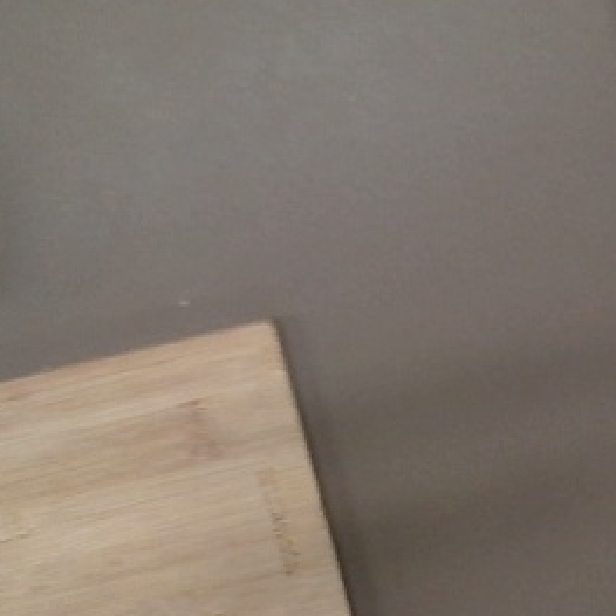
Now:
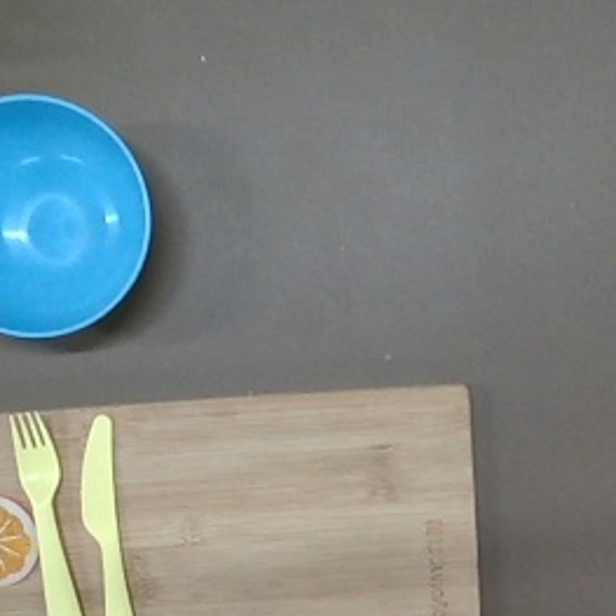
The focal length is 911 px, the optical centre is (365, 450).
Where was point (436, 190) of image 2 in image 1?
[197, 108]
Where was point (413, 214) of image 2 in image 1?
[177, 139]
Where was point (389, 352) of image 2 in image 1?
[184, 297]
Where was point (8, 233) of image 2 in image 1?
out of view
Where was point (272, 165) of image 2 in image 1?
[8, 111]
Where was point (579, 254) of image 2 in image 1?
[370, 151]
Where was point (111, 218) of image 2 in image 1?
out of view
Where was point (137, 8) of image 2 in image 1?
out of view
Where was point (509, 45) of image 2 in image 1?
out of view
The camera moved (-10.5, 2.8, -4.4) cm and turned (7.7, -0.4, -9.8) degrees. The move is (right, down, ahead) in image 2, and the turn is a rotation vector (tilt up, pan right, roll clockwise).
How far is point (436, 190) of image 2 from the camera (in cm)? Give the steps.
In image 1: (197, 108)
Lens distortion: small
With the camera's turn undone = (197, 108) rotated by (-7.7, 0.4, 9.8) degrees = (258, 220)
Disparity in x = 258 - 436 = -178 px
Pixels from centre = 258 - 365 = -107 px
Depth = (focal length * move right - pixels from centre * move ahead) / disparity = (911 * (-10.5) - (-107) * (-4.4)) / (-178) = (-9565.5 - 470.8) / (-178) = -10036.3 / (-178) = 56.4 cm
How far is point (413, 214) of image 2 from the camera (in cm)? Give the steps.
In image 1: (177, 139)
Lens distortion: small
With the camera's turn undone = (177, 139) rotated by (-7.7, 0.4, 9.8) degrees = (234, 245)
Disparity in x = 234 - 413 = -179 px
Pixels from centre = 234 - 365 = -131 px
Depth = (focal length * move right - pixels from centre * move ahead) / disparity = (911 * (-10.5) - (-131) * (-4.4)) / (-179) = (-9565.5 - 576.4) / (-179) = -10141.9 / (-179) = 56.7 cm
